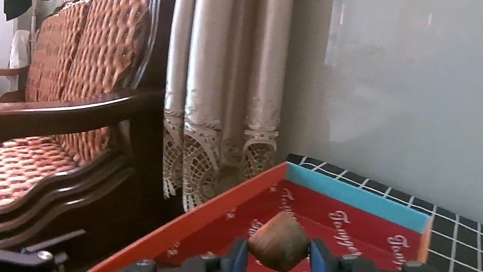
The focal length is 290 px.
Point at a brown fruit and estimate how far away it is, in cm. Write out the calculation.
Position in the image: (280, 244)
Opposite edges: (260, 261), (301, 227)
Apparent size = sqrt((301 - 260)**2 + (261 - 227)**2) = 53 px
Real size ~ 2.3 cm
Distance = focal length * real size / apparent size = 290 * 2.3 / 53 = 12.6 cm
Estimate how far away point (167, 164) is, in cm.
51.1
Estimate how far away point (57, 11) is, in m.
0.95
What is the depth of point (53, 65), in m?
0.83
